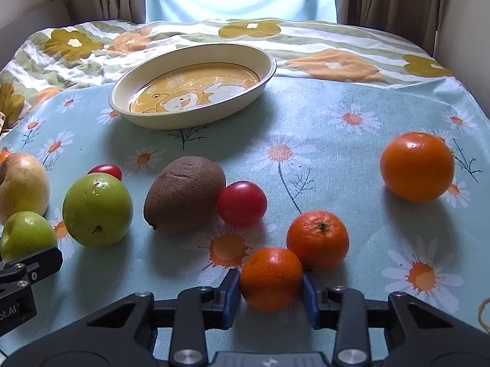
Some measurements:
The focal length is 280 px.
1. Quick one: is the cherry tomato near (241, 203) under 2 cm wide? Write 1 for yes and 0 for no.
0
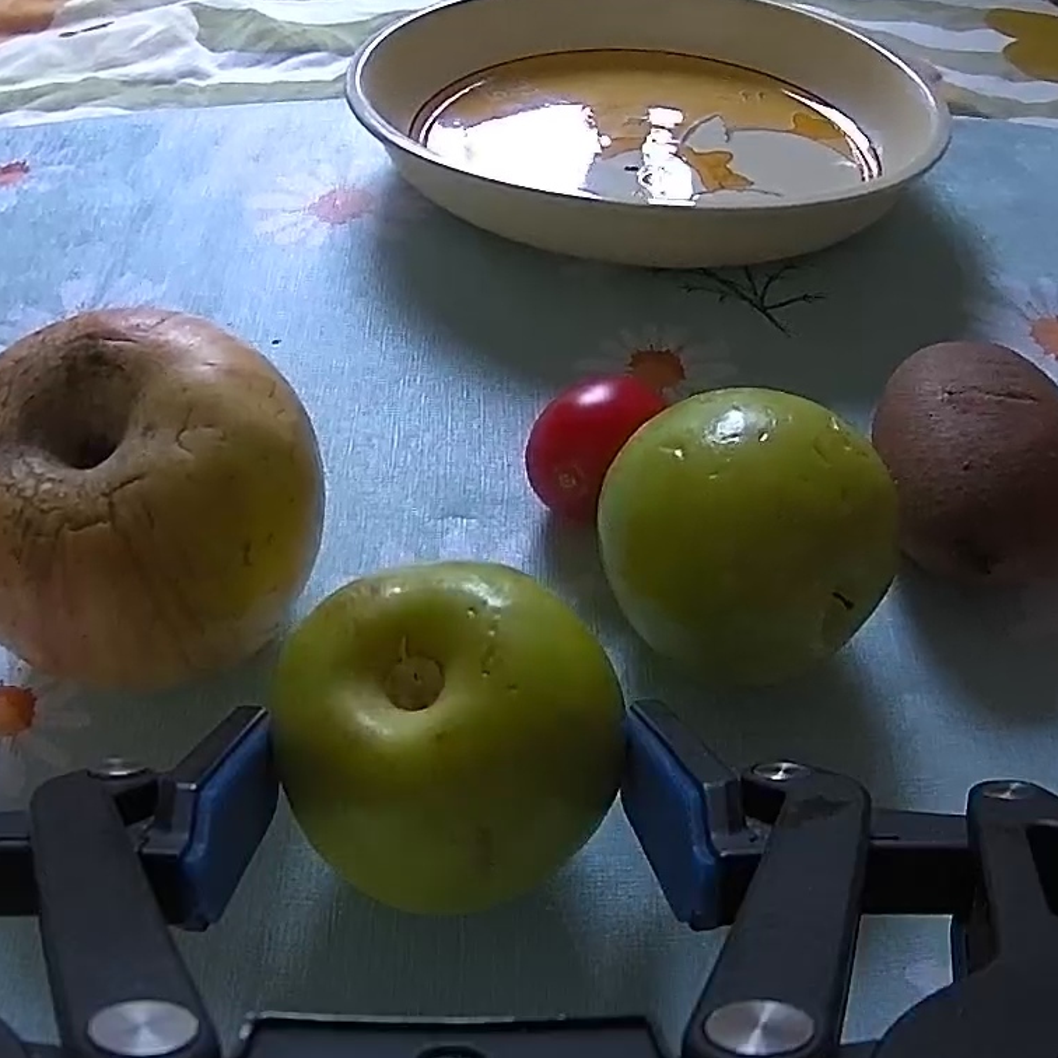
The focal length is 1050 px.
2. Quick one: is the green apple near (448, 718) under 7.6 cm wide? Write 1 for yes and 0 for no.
1
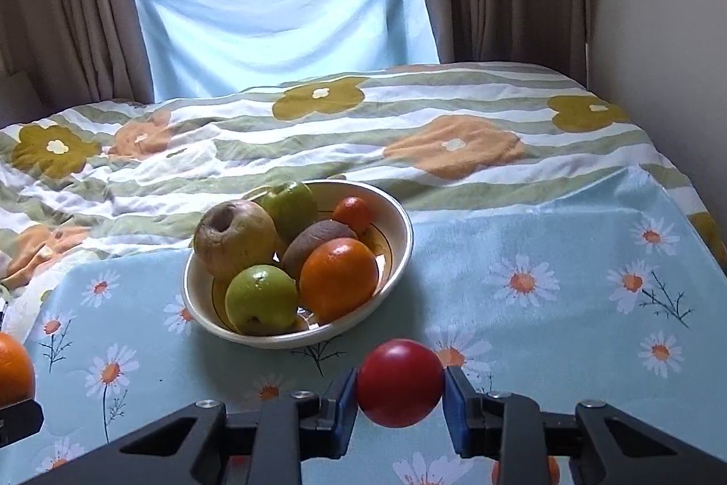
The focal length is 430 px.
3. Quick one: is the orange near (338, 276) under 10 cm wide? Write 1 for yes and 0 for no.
1
